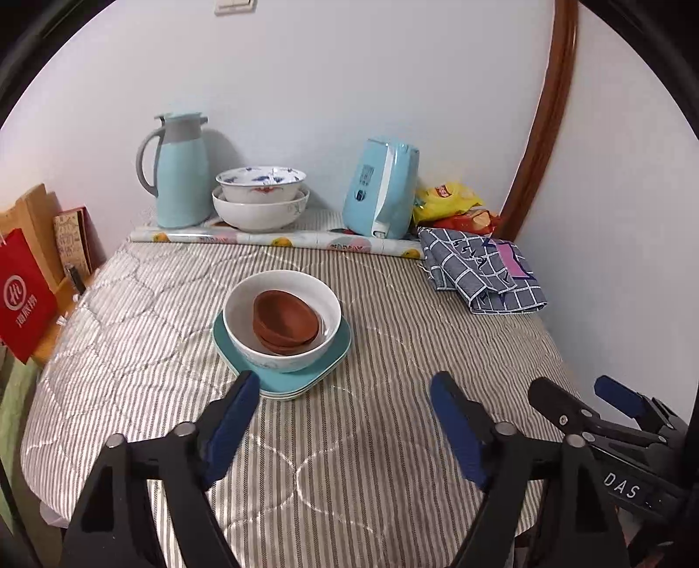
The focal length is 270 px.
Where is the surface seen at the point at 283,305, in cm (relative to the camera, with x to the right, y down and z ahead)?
(-6.8, 0.2, 29.1)

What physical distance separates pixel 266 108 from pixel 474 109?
0.493 meters

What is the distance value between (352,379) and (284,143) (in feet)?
1.679

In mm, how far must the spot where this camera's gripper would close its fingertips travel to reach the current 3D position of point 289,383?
145

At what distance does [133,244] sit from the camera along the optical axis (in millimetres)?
413

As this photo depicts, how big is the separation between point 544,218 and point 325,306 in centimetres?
66.9

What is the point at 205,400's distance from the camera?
25.2 cm

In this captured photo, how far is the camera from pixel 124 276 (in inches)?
13.83

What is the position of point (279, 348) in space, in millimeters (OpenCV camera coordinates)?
(-64, 44, 257)

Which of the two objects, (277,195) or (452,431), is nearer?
(452,431)

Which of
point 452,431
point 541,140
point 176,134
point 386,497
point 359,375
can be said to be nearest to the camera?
point 452,431

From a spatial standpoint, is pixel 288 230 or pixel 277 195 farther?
pixel 288 230

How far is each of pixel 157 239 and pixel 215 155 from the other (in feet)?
0.782

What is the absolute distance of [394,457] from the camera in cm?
24.6

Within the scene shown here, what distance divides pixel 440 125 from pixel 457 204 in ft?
0.678

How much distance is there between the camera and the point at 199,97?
392 millimetres

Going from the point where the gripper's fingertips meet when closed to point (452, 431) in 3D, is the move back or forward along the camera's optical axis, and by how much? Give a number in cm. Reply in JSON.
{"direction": "back", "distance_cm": 4.1}

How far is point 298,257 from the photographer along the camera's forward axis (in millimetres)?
461

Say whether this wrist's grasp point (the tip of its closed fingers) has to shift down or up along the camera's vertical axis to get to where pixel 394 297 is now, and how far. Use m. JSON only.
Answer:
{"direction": "up", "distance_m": 0.045}

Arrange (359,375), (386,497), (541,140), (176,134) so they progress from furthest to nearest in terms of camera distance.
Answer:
(541,140) > (176,134) > (359,375) > (386,497)

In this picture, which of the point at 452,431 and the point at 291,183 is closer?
the point at 452,431

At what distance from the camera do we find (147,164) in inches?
17.91

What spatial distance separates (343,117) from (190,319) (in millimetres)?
506

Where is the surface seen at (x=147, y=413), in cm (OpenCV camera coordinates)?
(-22.0, 12.2, 22.0)

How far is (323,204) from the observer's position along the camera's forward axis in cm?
62.9

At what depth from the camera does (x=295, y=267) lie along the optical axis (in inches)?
17.36

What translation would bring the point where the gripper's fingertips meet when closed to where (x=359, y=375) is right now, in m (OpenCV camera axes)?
(0.018, 0.051, 0.186)
